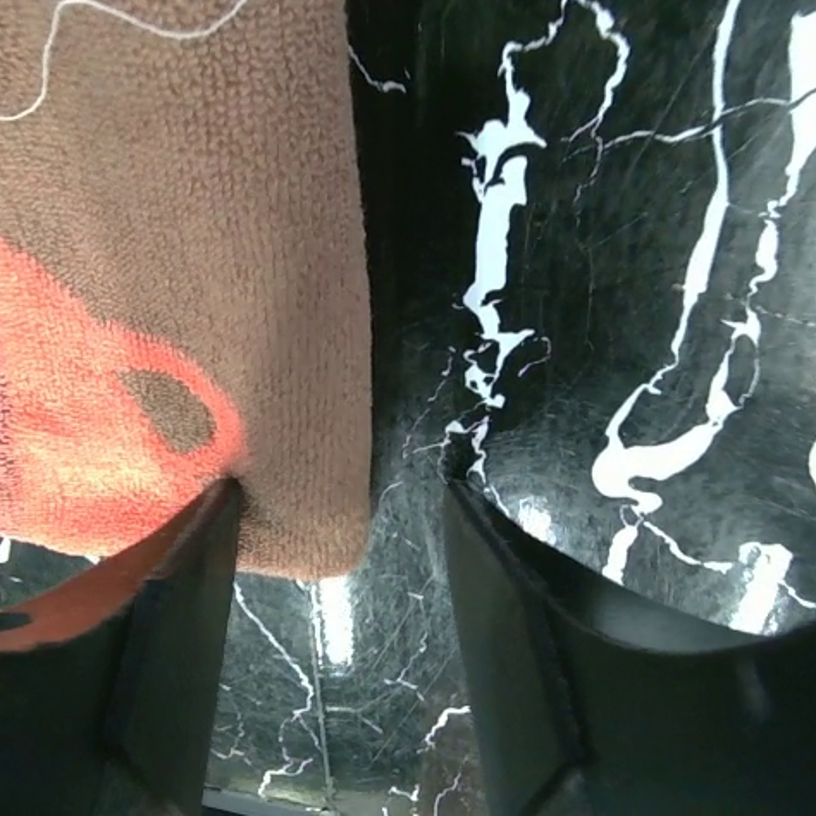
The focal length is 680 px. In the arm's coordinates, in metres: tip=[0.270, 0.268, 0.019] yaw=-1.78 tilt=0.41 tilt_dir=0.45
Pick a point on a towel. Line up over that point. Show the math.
Towel: at (78, 278)
Spot straight below the gripper: (339, 498)
Error right in the picture ≈ -0.048 m
Error up in the picture ≈ 0.050 m
Picture right, in the arm's axes = (cos(yaw), sin(yaw)) = (cos(-1.78), sin(-1.78)) = (-0.208, -0.978)
Picture up, in the arm's axes = (-sin(yaw), cos(yaw)) = (0.978, -0.208)
Move = error right × picture right + error up × picture up = -0.048 × (-0.208, -0.978) + 0.050 × (0.978, -0.208) = (0.059, 0.037) m
Goal = tip + move = (0.270, 0.268) + (0.059, 0.037) = (0.329, 0.305) m
Distance to move = √(0.059² + 0.037²) = 0.070 m
Lined up before moving (within 0.02 m)? 0.070 ≥ 0.02, so no
